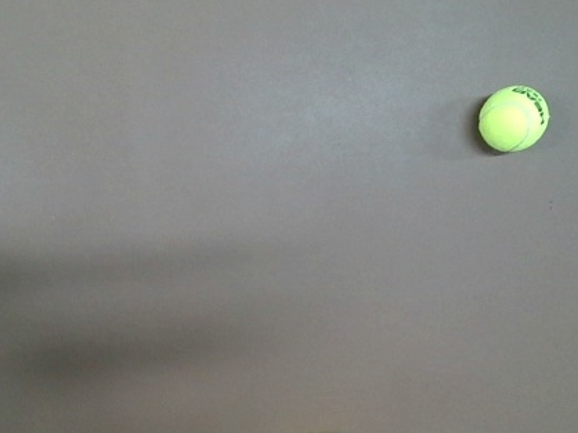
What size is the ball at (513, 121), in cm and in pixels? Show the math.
Physical size ≈ 6.5 cm
Opposite edges: (513, 86), (513, 150)
Size in pixels = 150 - 86 = 64 px
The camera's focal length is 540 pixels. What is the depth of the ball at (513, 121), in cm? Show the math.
Depth = focal length · physical size / size in pixels = 540 · 6.5 / 64 = 54.8 cm
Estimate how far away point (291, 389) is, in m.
0.67
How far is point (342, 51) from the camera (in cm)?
58.3
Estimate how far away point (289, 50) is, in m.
0.58
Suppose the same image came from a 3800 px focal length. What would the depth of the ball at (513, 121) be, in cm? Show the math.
Depth = focal length · physical size / size in pixels = 3800 · 6.5 / 64 = 385.9 cm
